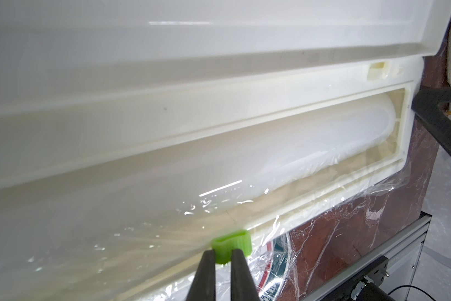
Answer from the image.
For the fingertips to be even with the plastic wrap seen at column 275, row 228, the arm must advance 20 millimetres.
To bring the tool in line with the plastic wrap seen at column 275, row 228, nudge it right.
